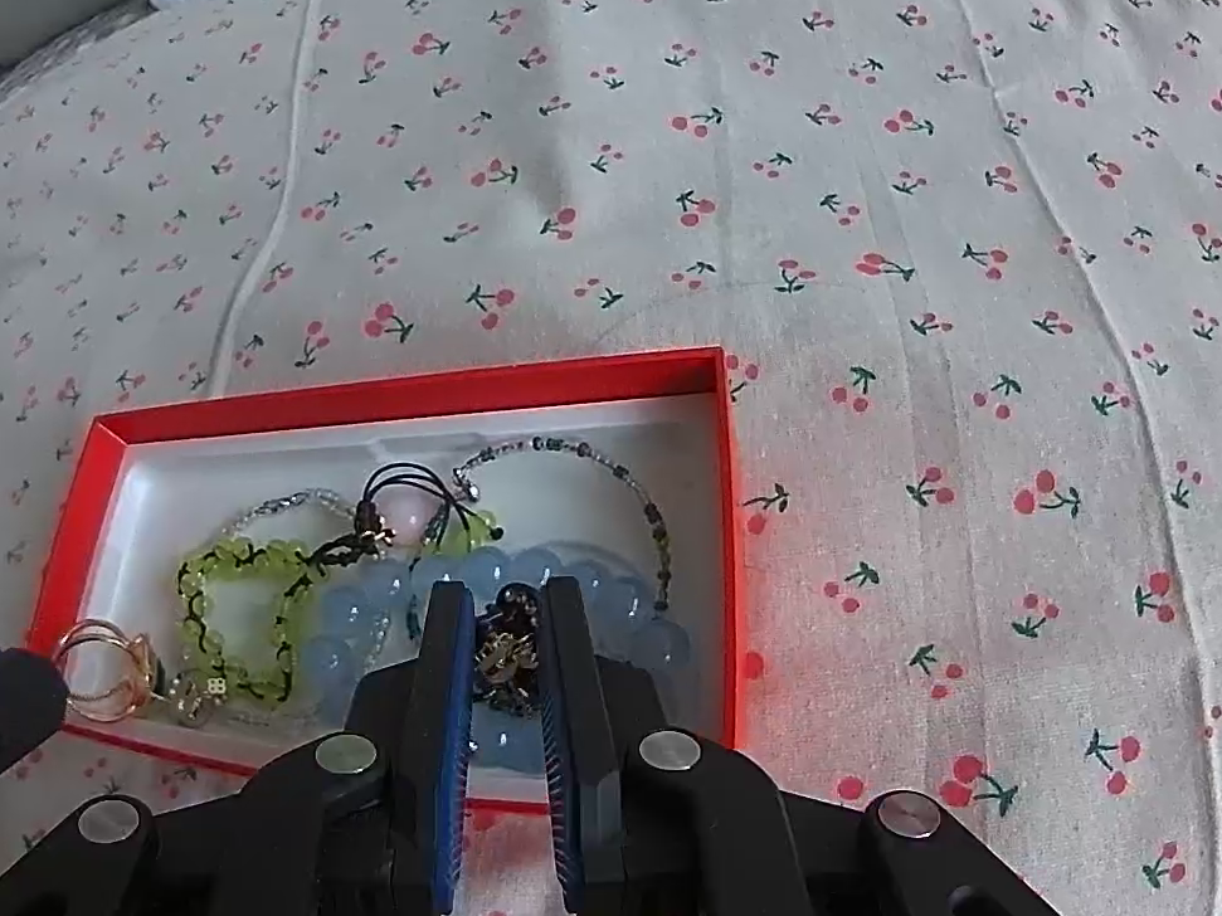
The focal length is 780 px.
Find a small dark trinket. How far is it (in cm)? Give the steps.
Position in the image: (504, 653)
Edges: (505, 585), (505, 711)
Size in pixels = 711 - 585 = 126 px
True size: about 2.5 cm
Distance from the camera = focal length * true size / size in pixels = 780 * 2.5 / 126 = 15.5 cm
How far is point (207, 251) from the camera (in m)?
0.321
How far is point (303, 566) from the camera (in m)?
0.176
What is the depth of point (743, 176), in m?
0.250
